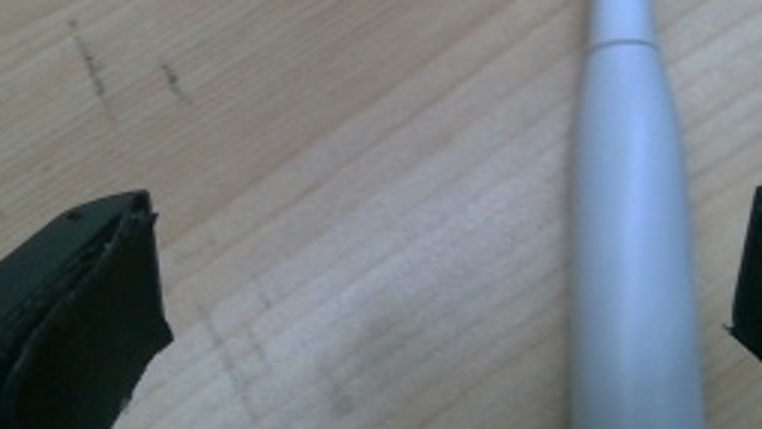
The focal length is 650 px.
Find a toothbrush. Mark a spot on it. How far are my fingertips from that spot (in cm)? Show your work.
Where the fingertips would meet: at (434, 223), depth ≈ 11.4 cm
Toothbrush: at (637, 271), depth ≈ 13.0 cm
Ahead = object depth - fingertip depth = 13.0 - 11.4 = 1.6 cm
Right of the fingertips ≈ 4.2 cm
Down from the fingertips ≈ 1.1 cm
Distance = sqrt(ahead^2 + right^2 + down^2) = sqrt(1.6^2 + 4.2^2 + 1.1^2) = 4.6 cm
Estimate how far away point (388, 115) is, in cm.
17.3
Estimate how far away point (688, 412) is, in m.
0.124
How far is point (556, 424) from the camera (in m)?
0.146
